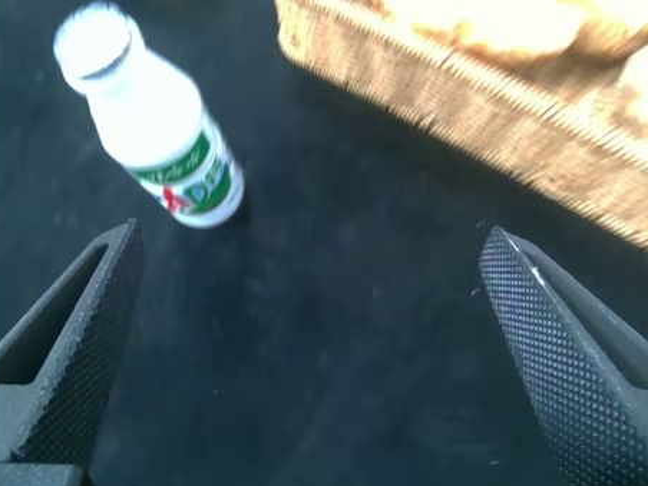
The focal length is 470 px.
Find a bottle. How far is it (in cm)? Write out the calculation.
Location: (152, 132)
Edges: (110, 156), (190, 76)
Span in pixels = √((190 − 110)² + (156 − 76)²) = 113 px
Actual span ≈ 5.3 cm
Depth = focal length × actual span / span in pixels = 470 × 5.3 / 113 = 22.0 cm
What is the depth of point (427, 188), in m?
0.288
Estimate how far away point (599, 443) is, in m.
0.079
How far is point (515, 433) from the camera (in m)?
0.242
